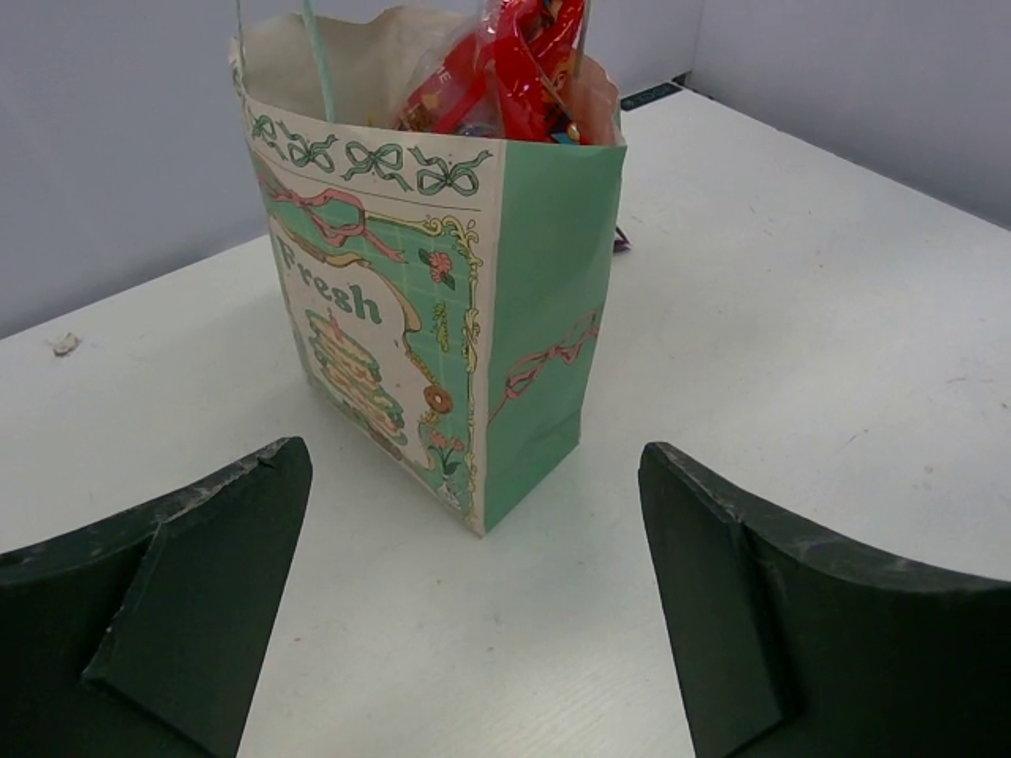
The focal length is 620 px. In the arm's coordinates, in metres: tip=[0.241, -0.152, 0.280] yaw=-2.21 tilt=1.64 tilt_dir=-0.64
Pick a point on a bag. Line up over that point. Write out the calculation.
Bag: at (444, 261)
Going straight down, the gripper lands at: (503, 743)
Offset right in the image ≈ -0.019 m
Offset up in the image ≈ 0.140 m
Image right, in the arm's axes = (cos(yaw), sin(yaw)) = (cos(-2.21), sin(-2.21)) = (-0.597, -0.803)
Image up, in the arm's axes = (-sin(yaw), cos(yaw)) = (0.803, -0.597)
Move = offset right * image right + offset up * image up = -0.019 * (-0.597, -0.803) + 0.140 * (0.803, -0.597) = (0.124, -0.068) m
New position = tip + move = (0.241, -0.152) + (0.124, -0.068) = (0.365, -0.220) m
Distance to move = sqrt(0.124^2 + (-0.068)^2) = 0.141 m
Lined up before moving (within 0.02 m)? 0.141 >= 0.02, so no
